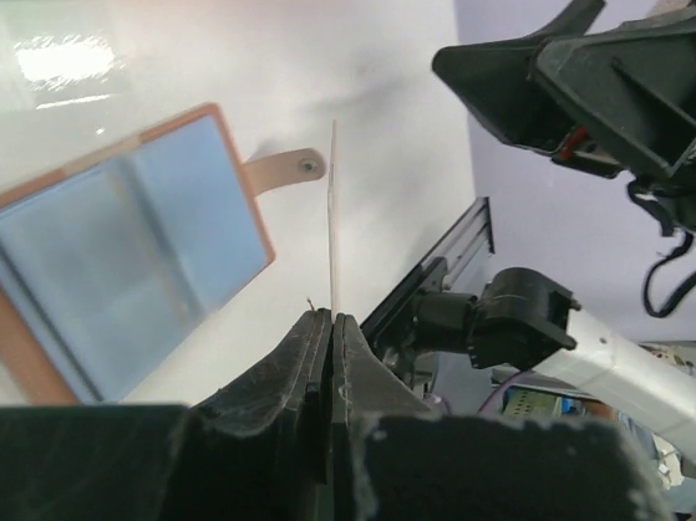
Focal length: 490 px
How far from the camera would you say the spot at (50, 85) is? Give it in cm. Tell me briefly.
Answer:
Looks like 20.2 cm.
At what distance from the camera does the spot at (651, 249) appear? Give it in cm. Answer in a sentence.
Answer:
I'd estimate 67.8 cm.
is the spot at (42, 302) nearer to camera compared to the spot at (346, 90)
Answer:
Yes.
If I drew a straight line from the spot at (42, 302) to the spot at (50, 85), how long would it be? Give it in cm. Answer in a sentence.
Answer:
They're about 9.1 cm apart.
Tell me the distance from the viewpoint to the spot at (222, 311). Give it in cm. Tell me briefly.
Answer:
28.6 cm or so.
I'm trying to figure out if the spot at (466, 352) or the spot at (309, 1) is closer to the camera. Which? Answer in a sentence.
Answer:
The spot at (309, 1) is in front.
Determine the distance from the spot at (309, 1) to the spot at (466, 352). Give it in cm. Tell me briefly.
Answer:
Around 33.5 cm.
